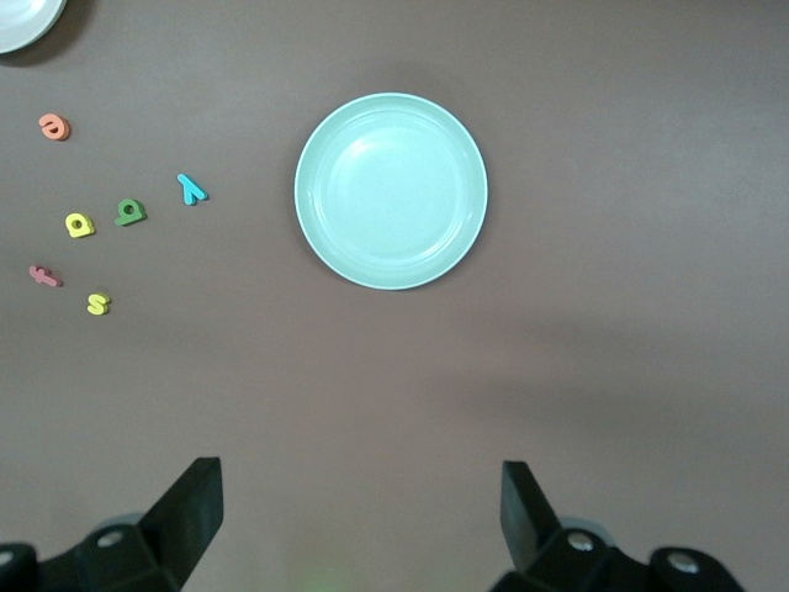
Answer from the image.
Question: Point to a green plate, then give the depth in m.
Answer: (391, 190), 0.509 meters

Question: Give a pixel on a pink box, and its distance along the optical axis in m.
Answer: not in the image

